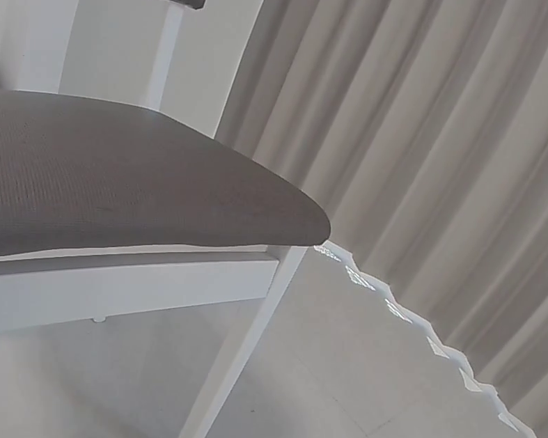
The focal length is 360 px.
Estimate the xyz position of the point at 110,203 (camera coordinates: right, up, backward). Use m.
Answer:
(-0.093, 0.013, -0.201)

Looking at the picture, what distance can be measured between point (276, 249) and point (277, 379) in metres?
0.542

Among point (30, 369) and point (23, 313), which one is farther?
point (30, 369)

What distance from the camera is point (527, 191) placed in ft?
3.968

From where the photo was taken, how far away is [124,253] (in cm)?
23.8

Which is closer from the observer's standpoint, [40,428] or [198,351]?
[40,428]

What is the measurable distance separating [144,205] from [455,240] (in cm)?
134.9

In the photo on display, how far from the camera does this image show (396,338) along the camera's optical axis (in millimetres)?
1216

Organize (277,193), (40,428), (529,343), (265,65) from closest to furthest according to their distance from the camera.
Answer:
(277,193), (40,428), (529,343), (265,65)

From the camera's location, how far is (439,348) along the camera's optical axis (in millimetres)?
1298

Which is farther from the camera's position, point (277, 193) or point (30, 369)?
point (30, 369)

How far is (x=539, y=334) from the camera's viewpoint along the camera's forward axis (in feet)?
3.595

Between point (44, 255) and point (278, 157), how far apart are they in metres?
1.824

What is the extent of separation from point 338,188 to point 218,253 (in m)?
1.472

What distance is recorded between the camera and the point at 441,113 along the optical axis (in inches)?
55.65

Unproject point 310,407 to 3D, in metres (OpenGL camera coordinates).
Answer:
(0.091, -0.405, -0.725)

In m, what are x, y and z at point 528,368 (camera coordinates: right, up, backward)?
(0.927, -0.447, -1.095)

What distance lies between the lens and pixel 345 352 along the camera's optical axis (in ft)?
3.266

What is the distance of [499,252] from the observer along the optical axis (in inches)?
48.69

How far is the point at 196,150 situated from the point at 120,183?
0.534 feet

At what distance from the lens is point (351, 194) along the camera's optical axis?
1649mm

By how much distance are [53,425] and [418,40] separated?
1.768 metres

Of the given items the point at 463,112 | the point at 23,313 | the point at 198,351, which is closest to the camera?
the point at 23,313
